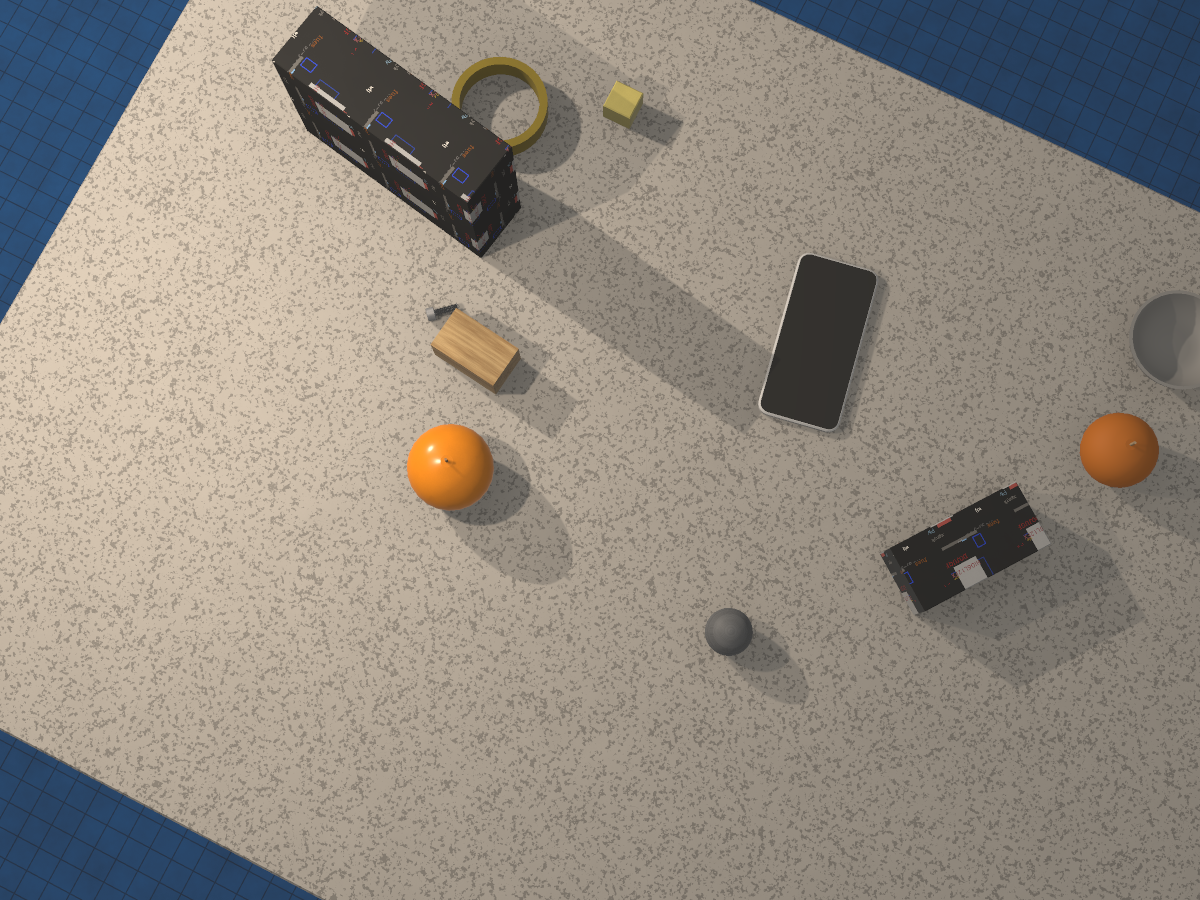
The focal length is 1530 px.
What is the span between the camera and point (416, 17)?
1.484 m

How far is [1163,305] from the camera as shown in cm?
142.6

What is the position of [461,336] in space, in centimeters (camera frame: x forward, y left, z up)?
(139.0, 12.6, 10.3)

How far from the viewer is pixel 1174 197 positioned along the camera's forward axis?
2374 mm

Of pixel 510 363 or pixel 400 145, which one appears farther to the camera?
pixel 510 363

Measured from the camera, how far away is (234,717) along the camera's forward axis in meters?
1.375

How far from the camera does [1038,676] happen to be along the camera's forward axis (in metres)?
1.383

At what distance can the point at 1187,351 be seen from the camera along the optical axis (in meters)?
1.429

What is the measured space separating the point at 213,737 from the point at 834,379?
0.653m

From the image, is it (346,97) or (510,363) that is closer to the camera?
(346,97)

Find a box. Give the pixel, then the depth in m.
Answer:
(400, 131), 1.292 m

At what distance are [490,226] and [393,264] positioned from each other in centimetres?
10.9

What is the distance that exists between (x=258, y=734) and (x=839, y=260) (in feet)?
2.271

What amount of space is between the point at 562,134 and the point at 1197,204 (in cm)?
132.6

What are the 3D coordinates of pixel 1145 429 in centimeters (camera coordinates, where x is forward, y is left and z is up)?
(136.3, -48.7, 1.8)

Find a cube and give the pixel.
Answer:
(623, 104)

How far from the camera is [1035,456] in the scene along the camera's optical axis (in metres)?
1.416

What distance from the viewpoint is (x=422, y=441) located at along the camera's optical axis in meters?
1.356
